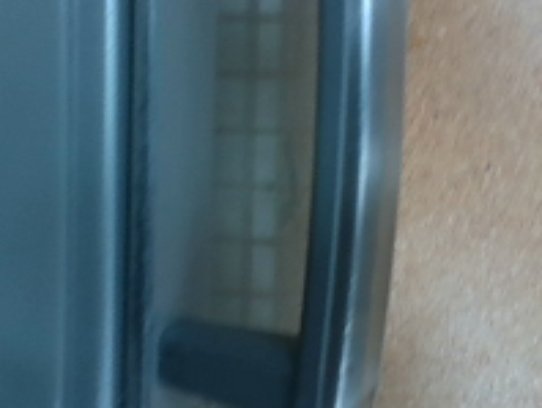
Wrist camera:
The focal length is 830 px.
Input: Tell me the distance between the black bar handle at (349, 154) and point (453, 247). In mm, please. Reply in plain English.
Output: As the crow flies, the black bar handle at (349, 154) to point (453, 247) is 264 mm.
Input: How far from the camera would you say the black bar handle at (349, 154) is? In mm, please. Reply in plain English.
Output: Looking through the camera, the black bar handle at (349, 154) is about 147 mm away.
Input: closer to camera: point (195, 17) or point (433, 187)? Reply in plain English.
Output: Of the two, point (195, 17) and point (433, 187), the one nearest the camera is point (195, 17).
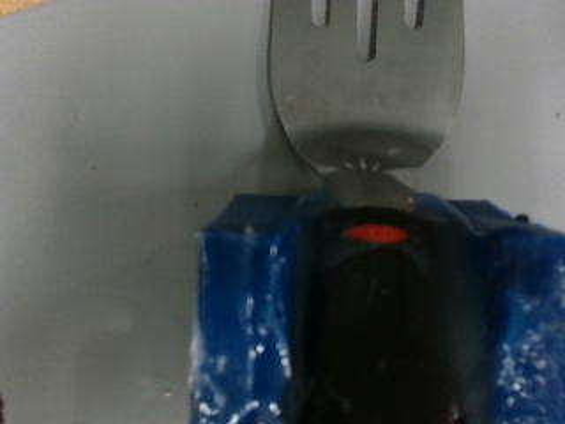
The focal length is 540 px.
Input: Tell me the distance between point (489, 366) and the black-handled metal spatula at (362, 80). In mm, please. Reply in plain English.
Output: As the crow flies, point (489, 366) to the black-handled metal spatula at (362, 80) is 69 mm.
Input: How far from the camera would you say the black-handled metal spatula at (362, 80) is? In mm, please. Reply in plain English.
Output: Looking through the camera, the black-handled metal spatula at (362, 80) is about 117 mm away.
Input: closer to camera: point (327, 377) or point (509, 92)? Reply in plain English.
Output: Of the two, point (327, 377) and point (509, 92), the one nearest the camera is point (327, 377).
